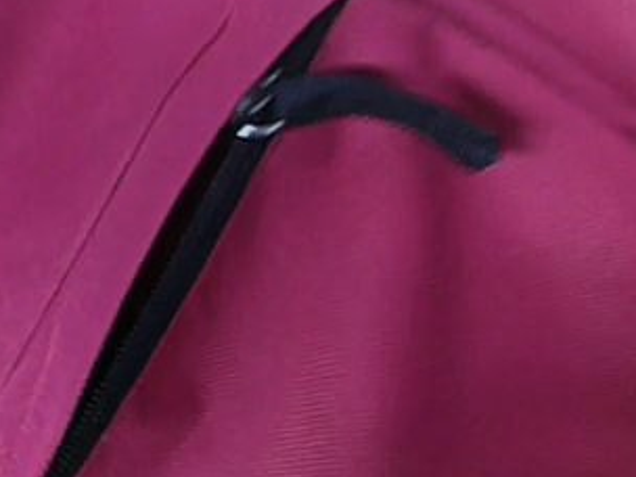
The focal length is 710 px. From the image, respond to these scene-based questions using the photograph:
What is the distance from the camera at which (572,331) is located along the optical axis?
5.53 inches

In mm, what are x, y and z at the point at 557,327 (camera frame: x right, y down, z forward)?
(50, 18, 141)

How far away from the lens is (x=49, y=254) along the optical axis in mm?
186

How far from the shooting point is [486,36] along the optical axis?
6.70 inches

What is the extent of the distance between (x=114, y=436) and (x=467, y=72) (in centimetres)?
10.9

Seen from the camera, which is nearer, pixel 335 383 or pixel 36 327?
pixel 335 383

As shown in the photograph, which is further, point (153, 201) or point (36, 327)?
point (36, 327)

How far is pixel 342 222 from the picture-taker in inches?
5.54

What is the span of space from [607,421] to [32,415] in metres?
0.12

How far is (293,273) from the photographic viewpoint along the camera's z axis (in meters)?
0.14

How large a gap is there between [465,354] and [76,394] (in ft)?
0.26

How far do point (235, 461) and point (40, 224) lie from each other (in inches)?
3.67

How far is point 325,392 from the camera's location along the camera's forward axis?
0.451ft

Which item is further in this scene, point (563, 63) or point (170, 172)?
point (563, 63)

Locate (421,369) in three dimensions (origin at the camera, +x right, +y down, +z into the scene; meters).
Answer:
(0.021, 0.026, 0.138)

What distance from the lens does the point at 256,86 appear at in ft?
0.45

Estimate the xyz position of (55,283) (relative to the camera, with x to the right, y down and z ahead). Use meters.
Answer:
(-0.071, 0.011, 0.182)

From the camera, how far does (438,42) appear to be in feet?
0.50

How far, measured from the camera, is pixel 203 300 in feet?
0.47

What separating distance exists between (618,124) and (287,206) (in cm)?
8.5
